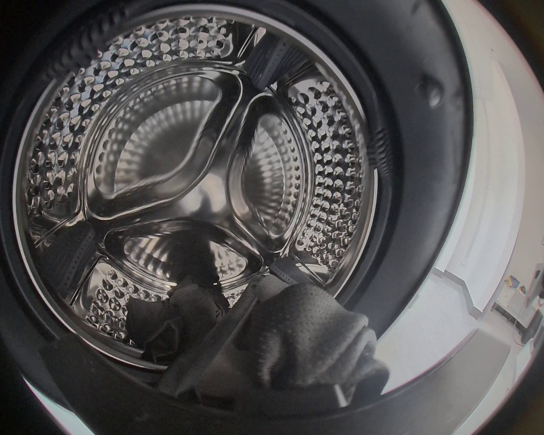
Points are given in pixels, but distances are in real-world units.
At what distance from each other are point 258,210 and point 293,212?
0.107 meters

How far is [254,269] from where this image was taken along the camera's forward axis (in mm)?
382

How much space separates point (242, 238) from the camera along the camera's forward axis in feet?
1.077

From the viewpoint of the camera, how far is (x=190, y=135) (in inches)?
8.21

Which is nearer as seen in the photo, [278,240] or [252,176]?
[252,176]

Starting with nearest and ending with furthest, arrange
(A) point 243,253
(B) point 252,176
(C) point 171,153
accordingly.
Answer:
(C) point 171,153, (B) point 252,176, (A) point 243,253

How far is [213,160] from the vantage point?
0.764 feet

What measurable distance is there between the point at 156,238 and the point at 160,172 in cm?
13.0

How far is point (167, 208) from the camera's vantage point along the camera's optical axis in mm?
229

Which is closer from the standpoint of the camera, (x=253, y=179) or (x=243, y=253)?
(x=253, y=179)

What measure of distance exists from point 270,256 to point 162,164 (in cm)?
32.4

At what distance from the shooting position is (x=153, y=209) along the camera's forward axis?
0.720ft

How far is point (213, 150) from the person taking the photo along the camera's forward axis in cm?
22.8

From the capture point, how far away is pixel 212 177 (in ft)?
0.797

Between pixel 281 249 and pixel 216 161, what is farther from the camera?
pixel 281 249

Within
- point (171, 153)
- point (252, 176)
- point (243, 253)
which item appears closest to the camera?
point (171, 153)

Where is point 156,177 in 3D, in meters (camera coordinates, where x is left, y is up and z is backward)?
(0.197, 0.067, -0.206)

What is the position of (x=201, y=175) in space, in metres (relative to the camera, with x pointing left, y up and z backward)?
(0.120, 0.071, -0.233)

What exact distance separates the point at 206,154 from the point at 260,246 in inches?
9.54

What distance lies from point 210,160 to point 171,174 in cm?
7.1

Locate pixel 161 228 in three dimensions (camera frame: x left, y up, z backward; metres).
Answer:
(0.210, -0.022, -0.240)

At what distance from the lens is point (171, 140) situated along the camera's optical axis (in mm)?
198

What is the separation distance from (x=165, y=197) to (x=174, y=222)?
0.167 ft
